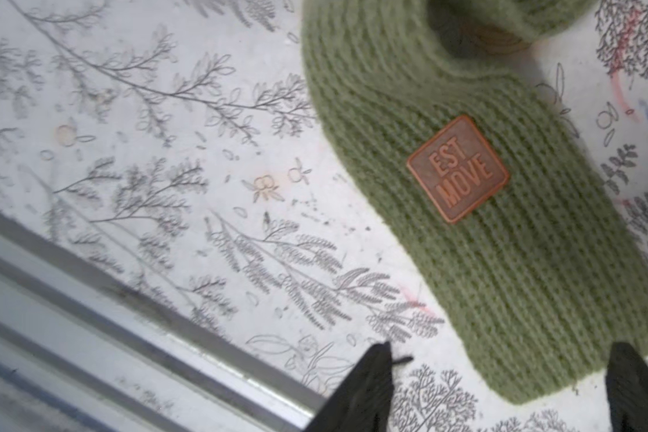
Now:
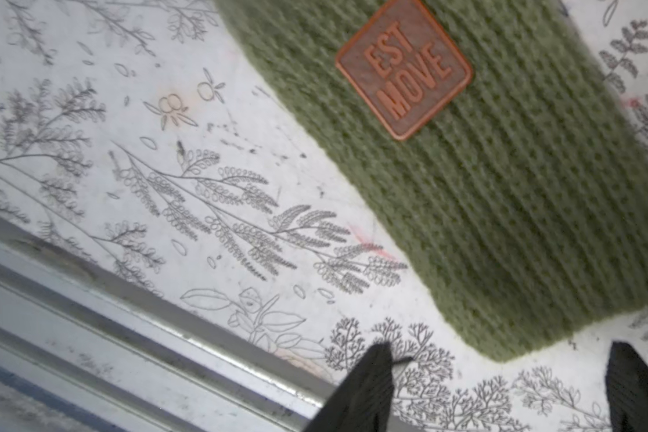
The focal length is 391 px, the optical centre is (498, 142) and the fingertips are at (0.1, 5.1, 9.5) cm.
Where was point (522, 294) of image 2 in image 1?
[537, 347]
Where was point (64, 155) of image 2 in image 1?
[165, 218]
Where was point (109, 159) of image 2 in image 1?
[204, 224]
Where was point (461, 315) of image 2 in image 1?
[488, 363]
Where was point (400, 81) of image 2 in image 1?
[454, 179]
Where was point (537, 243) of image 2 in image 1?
[551, 306]
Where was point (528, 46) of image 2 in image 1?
[550, 160]
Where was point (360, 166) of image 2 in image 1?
[417, 240]
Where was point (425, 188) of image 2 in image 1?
[467, 260]
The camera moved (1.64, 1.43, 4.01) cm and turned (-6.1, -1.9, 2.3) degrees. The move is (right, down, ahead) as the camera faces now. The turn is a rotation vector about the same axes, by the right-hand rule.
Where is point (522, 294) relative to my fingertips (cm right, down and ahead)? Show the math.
Same point in image 1: (537, 347)
Lens distortion: small
Corrected for the turn = (537, 347) rotated by (6.1, 1.9, -2.3) degrees = (555, 295)
Disparity in x = 555 - 522 = 33 px
Pixels from centre = 555 - 498 = 57 px
Depth = (focal length · move right - pixels from centre · move ahead) / disparity = (391 · 1.64 - 57 · 4.01) / 33 = (641.24 - 228.57) / 33 = 412.67 / 33 = 12.5 cm
Right of the camera ≈ 0.7 cm
Down from the camera ≈ 4.5 cm
Offset = (right, down, depth) - fingertips = (0.7, 4.5, 12.5) - (0.1, 5.1, 9.5) = (0.6, -0.6, 3.0) cm
If I closed now, would that point be between the fingertips? no
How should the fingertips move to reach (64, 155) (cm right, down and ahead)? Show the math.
Same point in image 1: (165, 218)
Lens distortion: small
Corrected for the turn = (165, 218) rotated by (6.1, 1.9, -2.3) degrees = (194, 186)
Disparity in x = 194 - 64 = 130 px
Pixels from centre = 194 - 498 = -304 px
Depth = (focal length · move right - pixels from centre · move ahead) / disparity = (391 · 1.64 - (-304) · 4.01) / 130 = (641.24 - (-1219.04)) / 130 = 1860.28 / 130 = 14.3 cm
Right of the camera = (x - centre x) · depth / focal length = (64 - 498) · 14.3 / 391 = -15.9 cm
Down from the camera = (y - centre y) · depth / focal length = (155 - 142) · 14.3 / 391 = 0.5 cm
Offset = (right, down, depth) - fingertips = (-15.9, 0.5, 14.3) - (0.1, 5.1, 9.5) = (-16.0, -4.6, 4.8) cm
If I closed now, would that point be between the fingertips? no
